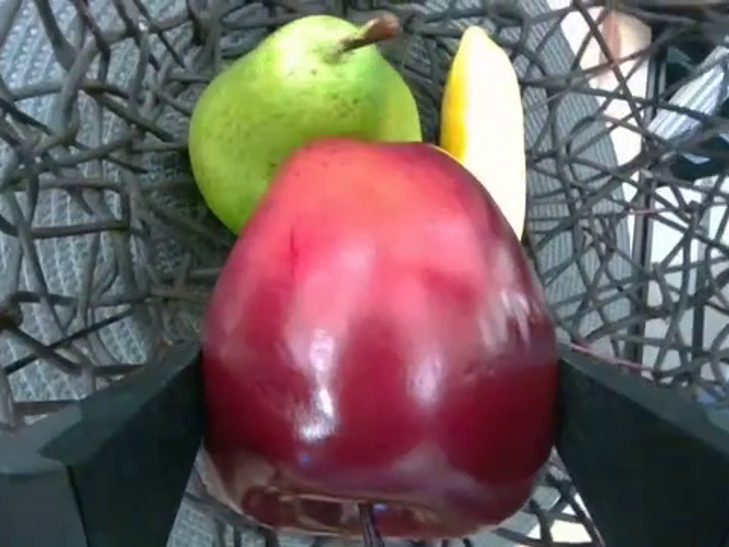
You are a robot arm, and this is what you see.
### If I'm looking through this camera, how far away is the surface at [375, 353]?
It's roughly 8.7 cm from the lens.

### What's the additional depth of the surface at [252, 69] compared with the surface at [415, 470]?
4.4 cm more distance.

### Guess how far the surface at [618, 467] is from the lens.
Estimated at 8.3 cm.

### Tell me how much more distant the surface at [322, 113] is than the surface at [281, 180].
Close to 2.4 cm.

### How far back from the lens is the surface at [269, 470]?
9.2 cm from the camera.

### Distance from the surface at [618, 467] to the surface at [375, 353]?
Roughly 4.4 cm.

